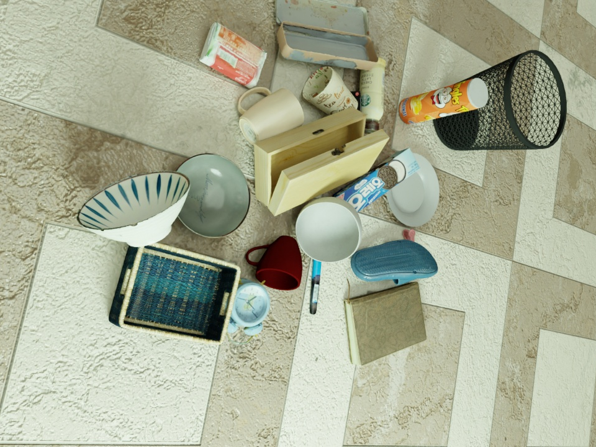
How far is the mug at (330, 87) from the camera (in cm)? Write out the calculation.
Opposite edges: (325, 66), (356, 108)
Actual size ≈ 10.9 cm
Size in pixels = √((356 − 325)² + (108 − 66)²) = 52 px
Focal length ≈ 570 px
Distance from the camera = focal length × actual size / size in pixels = 570 × 10.9 / 52 = 119.5 cm
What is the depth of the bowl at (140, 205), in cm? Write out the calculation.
Opposite edges: (80, 208), (181, 208)
Actual size ≈ 16.0 cm
Size in pixels = 181 − 80 = 101 px
Distance from the camera = focal length × actual size / size in pixels = 570 × 16.0 / 101 = 90.3 cm
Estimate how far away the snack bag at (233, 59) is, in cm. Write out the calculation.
Opposite edges: (205, 41), (261, 72)
Actual size ≈ 12.0 cm
Size in pixels = √((261 − 205)² + (72 − 41)²) = 64 px
Distance from the camera = focal length × actual size / size in pixels = 570 × 12.0 / 64 = 106.9 cm
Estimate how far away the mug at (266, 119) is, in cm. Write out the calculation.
Opposite edges: (238, 125), (299, 101)
Actual size ≈ 12.3 cm
Size in pixels = √((299 − 238)² + (125 − 101)²) = 66 px
Distance from the camera = focal length × actual size / size in pixels = 570 × 12.3 / 66 = 106.2 cm
